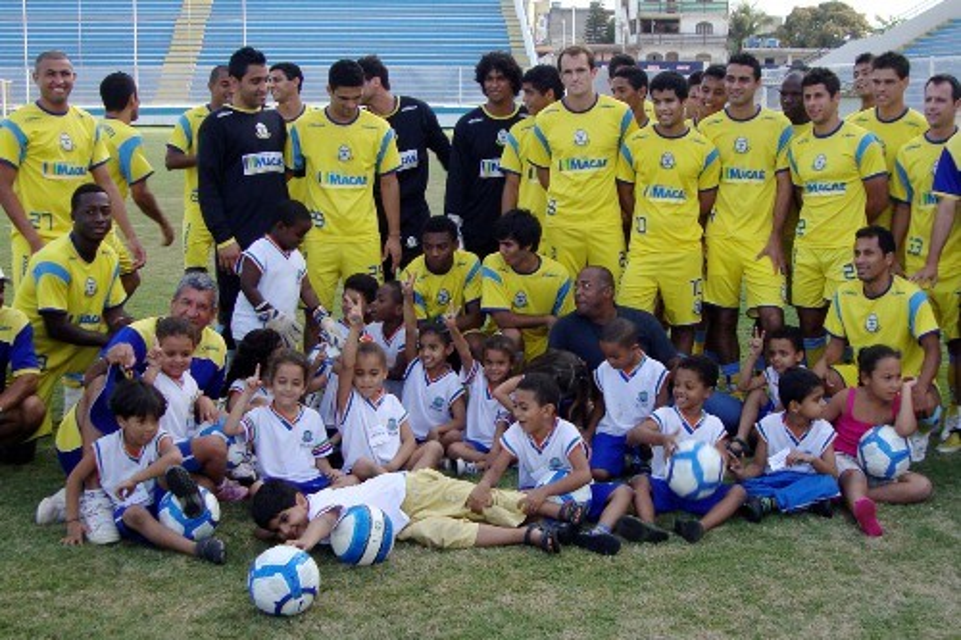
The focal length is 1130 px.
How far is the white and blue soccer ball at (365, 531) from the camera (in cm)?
467.2
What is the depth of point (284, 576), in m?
4.195
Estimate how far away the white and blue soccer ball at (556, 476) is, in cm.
524.2
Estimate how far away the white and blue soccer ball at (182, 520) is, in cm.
491.8
